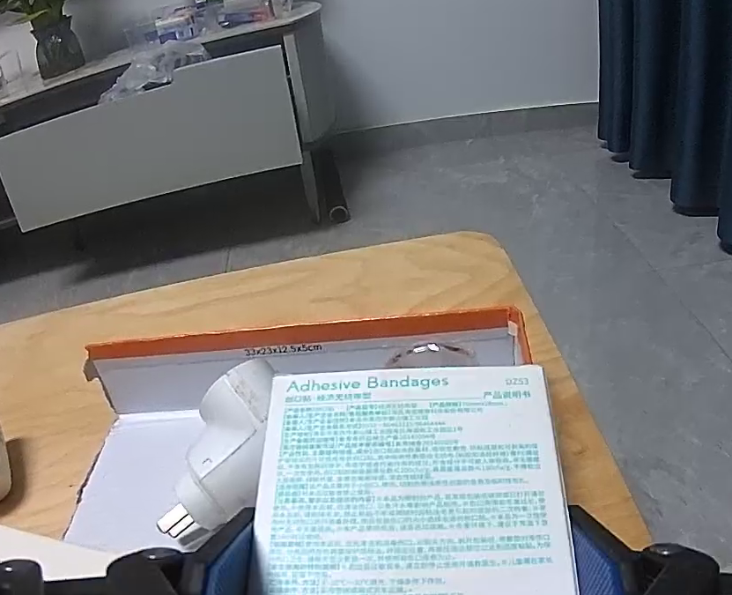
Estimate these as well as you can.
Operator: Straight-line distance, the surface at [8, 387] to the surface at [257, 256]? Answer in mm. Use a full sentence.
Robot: The direct distance between the surface at [8, 387] and the surface at [257, 256] works out to 930 mm.
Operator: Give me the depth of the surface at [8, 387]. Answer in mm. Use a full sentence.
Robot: The surface at [8, 387] lies at roughly 402 mm from the camera.
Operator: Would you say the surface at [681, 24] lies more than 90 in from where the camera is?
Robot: No
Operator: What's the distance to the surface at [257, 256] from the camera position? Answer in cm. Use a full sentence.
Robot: The surface at [257, 256] has a depth from the camera of 132.1 cm.
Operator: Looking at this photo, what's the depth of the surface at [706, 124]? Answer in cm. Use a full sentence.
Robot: The range from the camera to the surface at [706, 124] is 111.8 cm.
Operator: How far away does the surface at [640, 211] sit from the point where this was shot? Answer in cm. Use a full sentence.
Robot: The z-distance from the camera to the surface at [640, 211] is 126.4 cm.
